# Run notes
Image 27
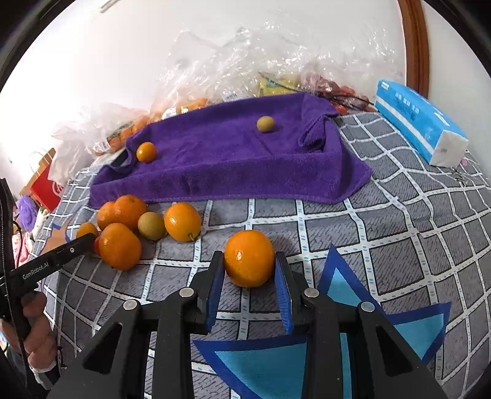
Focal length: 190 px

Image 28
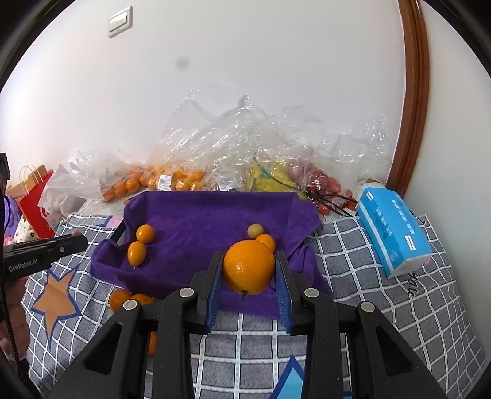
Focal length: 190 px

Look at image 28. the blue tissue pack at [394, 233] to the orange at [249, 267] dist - 24.2cm.
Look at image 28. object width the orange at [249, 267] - 2.9cm.
